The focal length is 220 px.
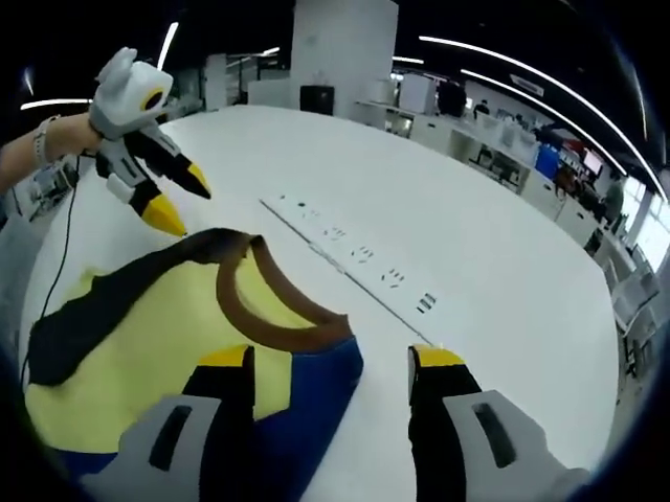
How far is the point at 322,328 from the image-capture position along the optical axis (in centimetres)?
16.6

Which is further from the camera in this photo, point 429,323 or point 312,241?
point 312,241

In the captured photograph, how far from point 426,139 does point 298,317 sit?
210.1 centimetres

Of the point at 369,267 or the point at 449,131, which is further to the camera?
the point at 449,131

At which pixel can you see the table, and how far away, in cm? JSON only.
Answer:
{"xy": [503, 241], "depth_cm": 29.1}

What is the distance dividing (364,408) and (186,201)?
0.37 m

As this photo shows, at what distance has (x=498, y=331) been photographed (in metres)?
0.17

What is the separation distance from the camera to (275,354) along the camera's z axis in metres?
0.15

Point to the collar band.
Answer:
[274, 303]

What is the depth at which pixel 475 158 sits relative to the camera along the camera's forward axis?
332.0cm

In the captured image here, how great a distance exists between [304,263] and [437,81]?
5178mm

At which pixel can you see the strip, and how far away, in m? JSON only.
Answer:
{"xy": [381, 300], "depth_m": 0.197}

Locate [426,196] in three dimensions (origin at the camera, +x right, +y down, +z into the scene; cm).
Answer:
(17.2, -10.0, 36.5)

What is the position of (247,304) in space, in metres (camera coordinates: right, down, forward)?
(-0.071, 0.046, 0.177)

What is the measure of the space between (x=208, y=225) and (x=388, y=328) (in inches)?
9.69

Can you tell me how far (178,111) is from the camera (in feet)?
11.91

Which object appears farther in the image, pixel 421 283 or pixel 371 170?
pixel 371 170

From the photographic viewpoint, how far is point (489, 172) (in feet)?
10.03

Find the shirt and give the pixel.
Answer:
[136,345]

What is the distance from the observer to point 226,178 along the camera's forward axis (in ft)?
1.19

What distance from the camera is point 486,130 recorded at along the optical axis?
1341mm
